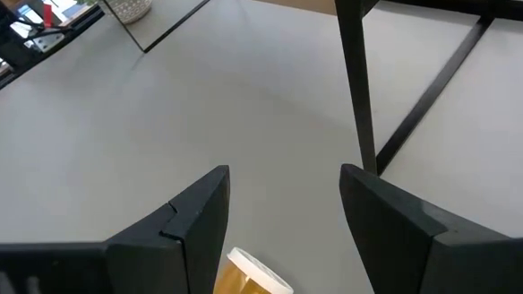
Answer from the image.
Aiming the tool tip at the white cap without moving forward requires 21 mm left and 80 mm down.
Only counting the approach direction, the white cap is forward of the fingertip plane by 41 mm.
